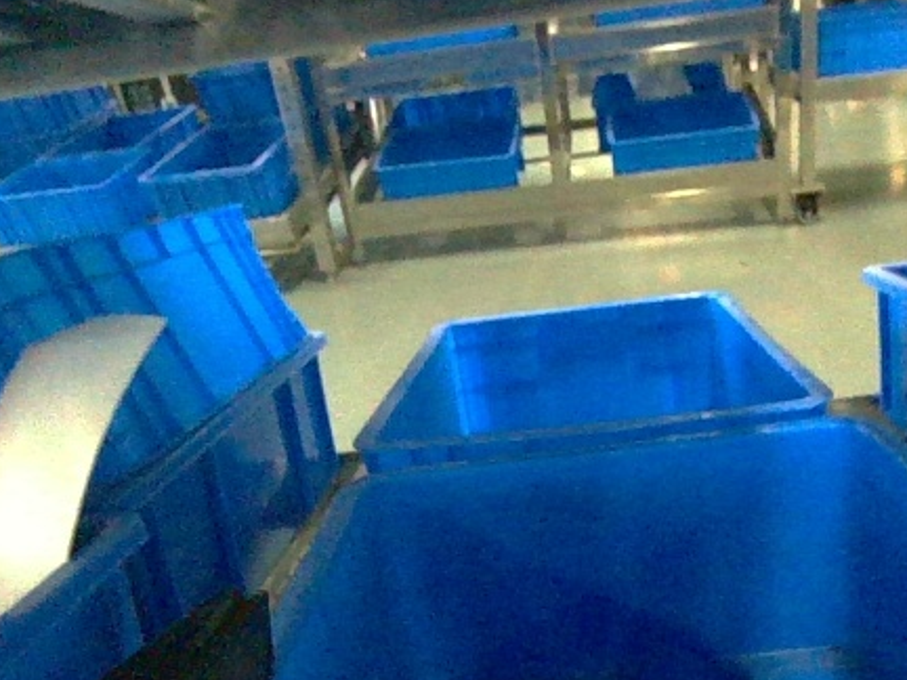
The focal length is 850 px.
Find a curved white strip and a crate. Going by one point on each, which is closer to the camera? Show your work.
Curved white strip: at (66, 385), depth ≈ 48.8 cm
Crate: at (519, 385), depth ≈ 97.4 cm
Compare the depths: 48.8 < 97.4
Closer: curved white strip
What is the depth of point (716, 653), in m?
0.56
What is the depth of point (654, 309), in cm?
92.3
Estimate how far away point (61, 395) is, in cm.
48.6
